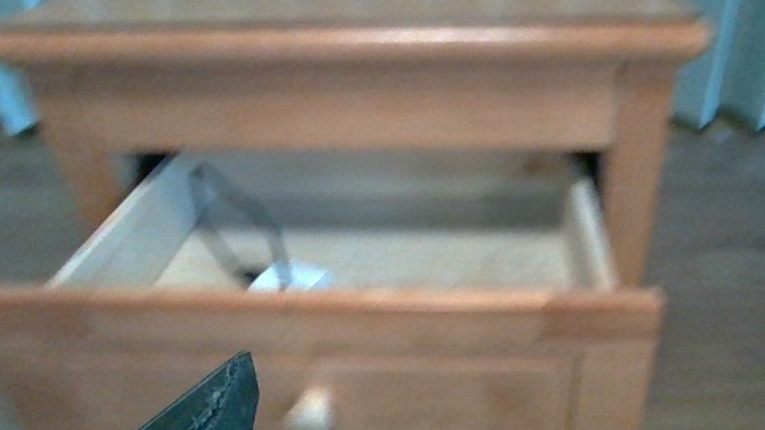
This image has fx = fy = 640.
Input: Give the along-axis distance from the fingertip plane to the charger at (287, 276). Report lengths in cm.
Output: 32 centimeters.
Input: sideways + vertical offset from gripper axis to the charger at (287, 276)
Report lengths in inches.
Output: Left by 5 inches and down by 8 inches.
